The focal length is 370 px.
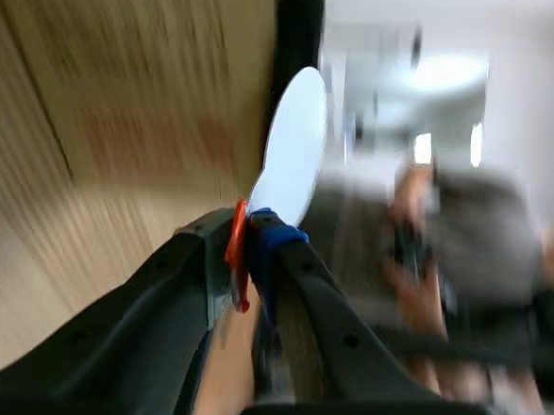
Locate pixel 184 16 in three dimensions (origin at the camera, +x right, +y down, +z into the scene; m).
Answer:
(-0.031, -0.064, 0.124)

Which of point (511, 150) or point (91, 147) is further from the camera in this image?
point (511, 150)

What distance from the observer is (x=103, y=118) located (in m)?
0.16

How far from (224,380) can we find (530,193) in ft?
7.80

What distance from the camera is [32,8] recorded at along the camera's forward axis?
0.14m

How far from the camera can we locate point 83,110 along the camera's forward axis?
0.523 feet

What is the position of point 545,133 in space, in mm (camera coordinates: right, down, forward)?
(1599, -441, 2161)

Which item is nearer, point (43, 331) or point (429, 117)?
point (43, 331)

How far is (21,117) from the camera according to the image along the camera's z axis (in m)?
0.16

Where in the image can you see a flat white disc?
[294, 142]

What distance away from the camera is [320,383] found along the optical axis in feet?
0.20

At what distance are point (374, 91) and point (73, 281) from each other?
2447 millimetres

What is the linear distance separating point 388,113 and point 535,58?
87.0cm

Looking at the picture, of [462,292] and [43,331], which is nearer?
[43,331]

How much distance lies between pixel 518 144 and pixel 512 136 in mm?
62

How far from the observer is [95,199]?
0.699 feet

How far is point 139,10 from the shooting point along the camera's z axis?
12.6cm

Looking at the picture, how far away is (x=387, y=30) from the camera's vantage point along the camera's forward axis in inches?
89.66
